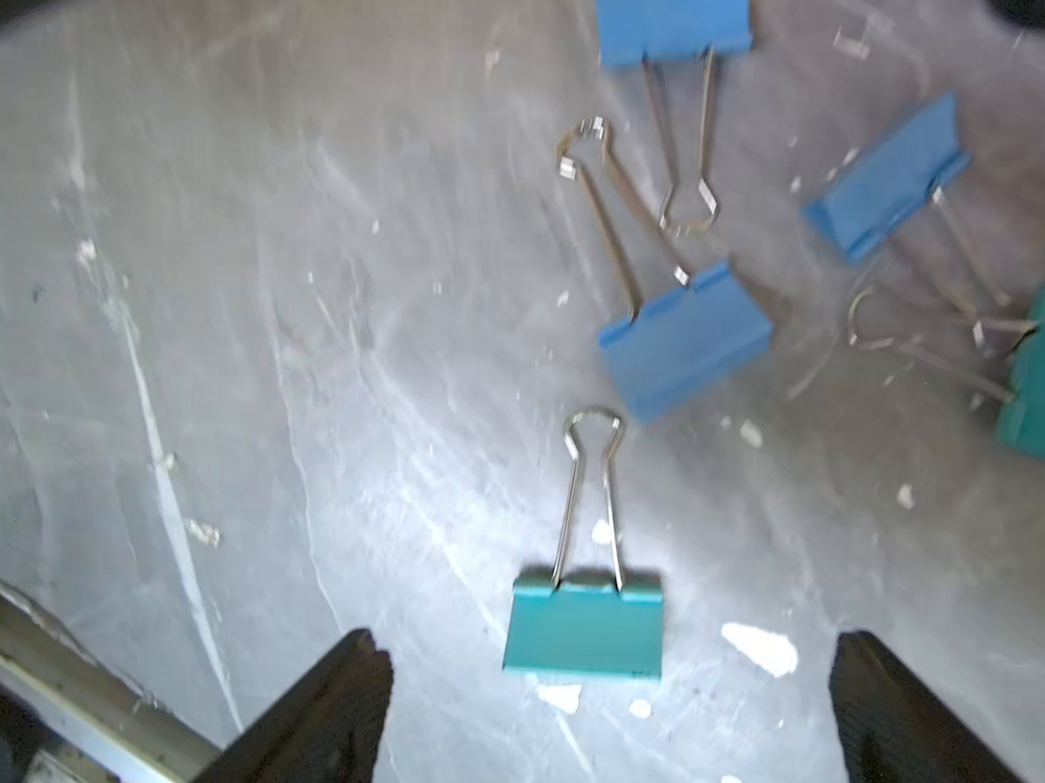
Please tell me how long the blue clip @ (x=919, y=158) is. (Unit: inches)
roughly 2.2 in

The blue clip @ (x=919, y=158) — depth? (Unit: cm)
roughly 18.0 cm

